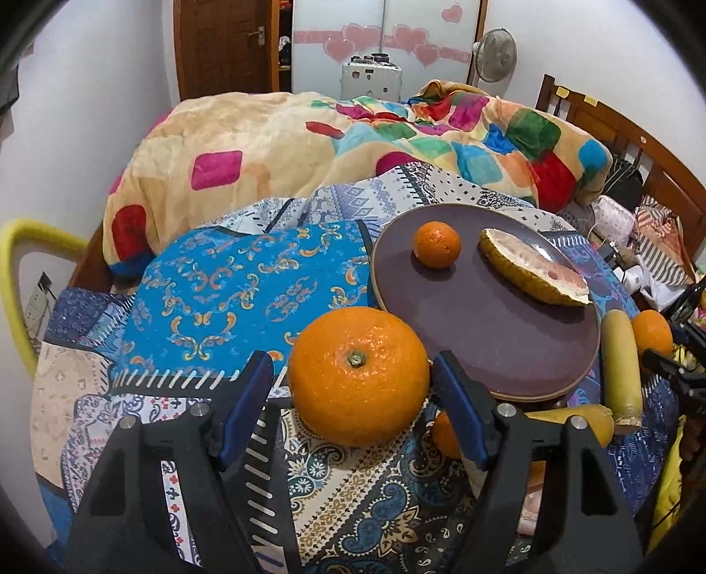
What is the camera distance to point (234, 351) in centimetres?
15.7

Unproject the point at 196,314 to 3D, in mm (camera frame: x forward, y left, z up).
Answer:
(173, 114, -21)

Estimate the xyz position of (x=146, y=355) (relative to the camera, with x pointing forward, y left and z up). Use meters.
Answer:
(0.145, 0.147, -0.050)

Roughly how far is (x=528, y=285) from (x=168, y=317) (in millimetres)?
275

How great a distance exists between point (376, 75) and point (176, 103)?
1.846 meters

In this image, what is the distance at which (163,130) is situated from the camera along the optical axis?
1.356 ft

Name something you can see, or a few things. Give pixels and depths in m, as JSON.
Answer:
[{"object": "plate", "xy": [486, 336], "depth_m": 0.163}, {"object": "pomelo wedge", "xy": [534, 274], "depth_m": 0.172}, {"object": "patterned cloth", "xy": [247, 292], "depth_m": 0.188}]

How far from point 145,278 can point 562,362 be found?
353mm

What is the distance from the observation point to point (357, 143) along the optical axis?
0.397m

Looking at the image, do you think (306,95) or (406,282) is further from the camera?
(306,95)

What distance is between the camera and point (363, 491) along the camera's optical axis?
106 mm

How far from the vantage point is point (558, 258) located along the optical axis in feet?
0.671

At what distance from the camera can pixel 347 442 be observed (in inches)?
3.96

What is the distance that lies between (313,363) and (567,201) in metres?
0.691

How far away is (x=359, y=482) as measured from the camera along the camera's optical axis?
0.358 ft

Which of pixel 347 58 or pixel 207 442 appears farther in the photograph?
pixel 347 58

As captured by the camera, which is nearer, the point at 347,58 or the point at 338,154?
the point at 338,154

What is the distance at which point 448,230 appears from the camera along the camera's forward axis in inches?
7.53
